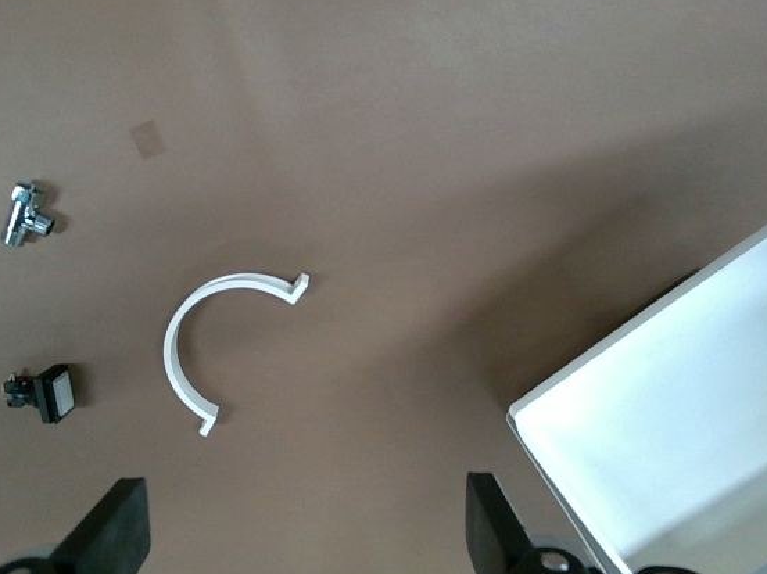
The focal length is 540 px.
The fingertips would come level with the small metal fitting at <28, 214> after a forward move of 33 centimeters.
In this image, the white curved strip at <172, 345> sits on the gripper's left.
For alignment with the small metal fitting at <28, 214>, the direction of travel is left.
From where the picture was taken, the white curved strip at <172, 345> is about 53 centimeters away.
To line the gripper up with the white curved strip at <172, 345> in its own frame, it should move 16 centimeters to the left and 3 centimeters down.
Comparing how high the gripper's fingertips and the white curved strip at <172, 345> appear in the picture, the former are lower.
